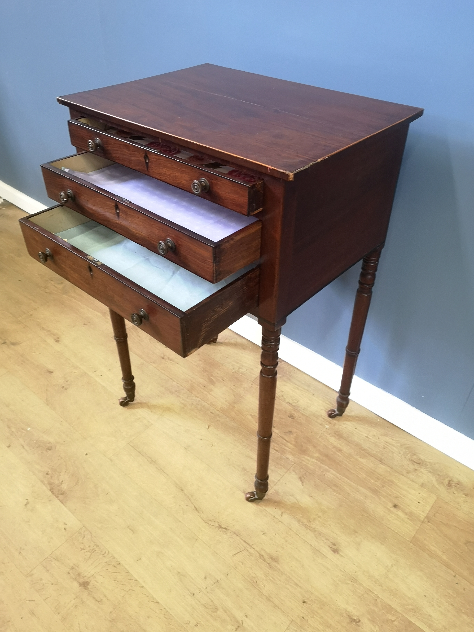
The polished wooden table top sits 123 centimeters from the camera.
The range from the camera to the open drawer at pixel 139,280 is 131 centimeters.
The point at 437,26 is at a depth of 123 centimeters.
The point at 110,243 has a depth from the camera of 140 centimeters.
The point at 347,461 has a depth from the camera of 161 centimeters.
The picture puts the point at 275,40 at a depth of 145 centimeters.
